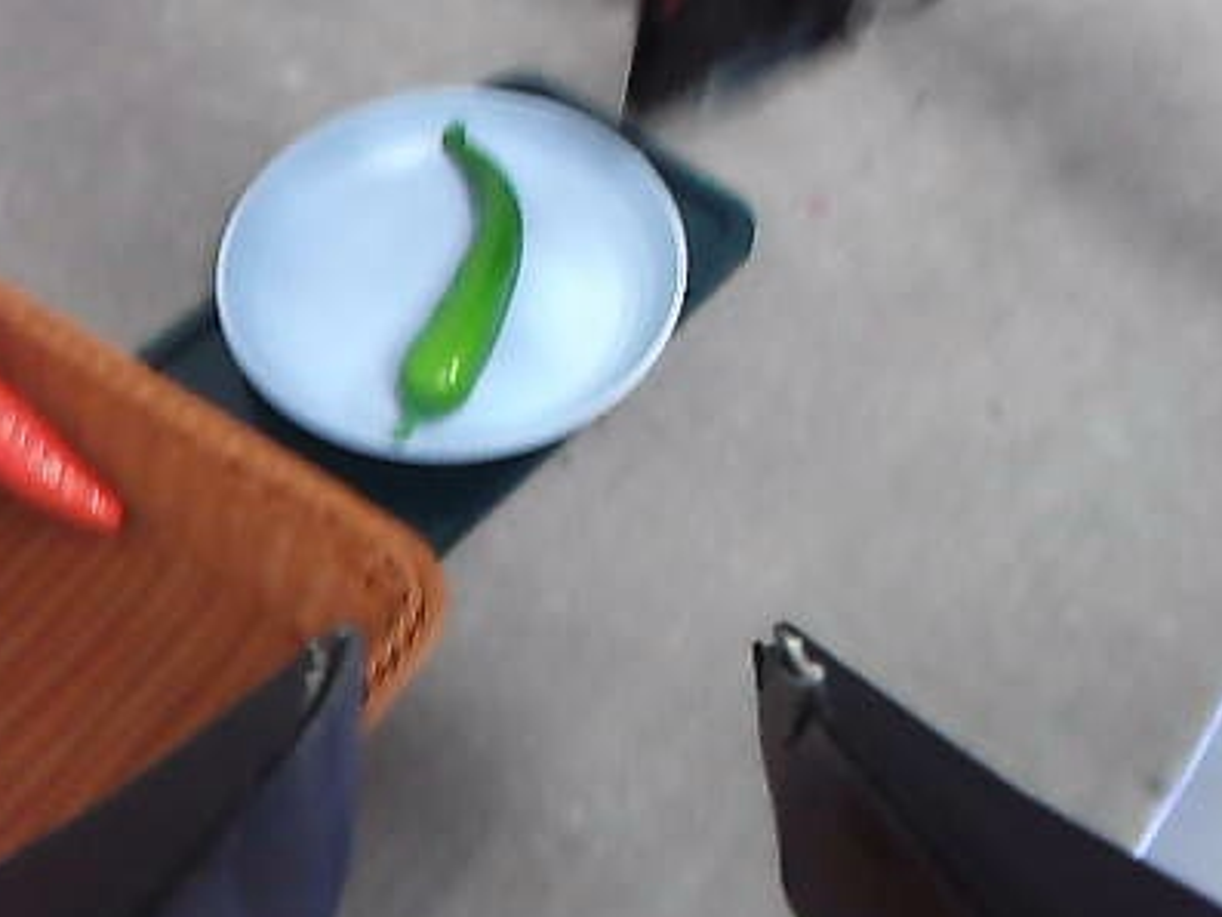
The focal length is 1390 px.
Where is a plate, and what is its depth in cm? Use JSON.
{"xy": [604, 253], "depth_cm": 62.5}
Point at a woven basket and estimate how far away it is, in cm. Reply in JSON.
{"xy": [20, 700], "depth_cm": 50.3}
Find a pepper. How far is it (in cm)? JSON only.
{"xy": [466, 284], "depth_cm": 58.9}
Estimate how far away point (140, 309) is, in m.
0.616
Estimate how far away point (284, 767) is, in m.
0.102
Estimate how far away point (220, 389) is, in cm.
58.7
